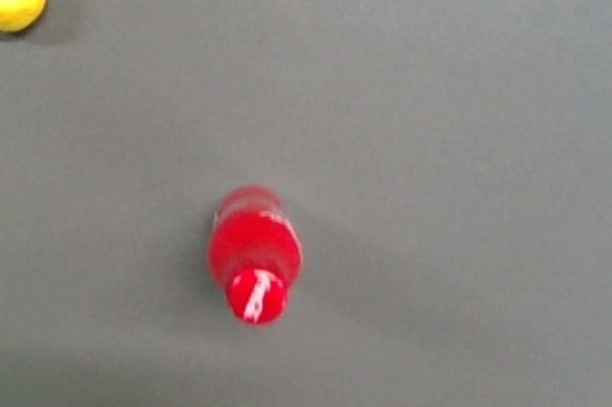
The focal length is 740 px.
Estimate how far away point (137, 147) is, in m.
0.50
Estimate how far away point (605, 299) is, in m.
0.51
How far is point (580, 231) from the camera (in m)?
0.51
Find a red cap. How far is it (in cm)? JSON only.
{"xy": [257, 293], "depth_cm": 32.3}
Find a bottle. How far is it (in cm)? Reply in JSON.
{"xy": [253, 240], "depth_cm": 36.2}
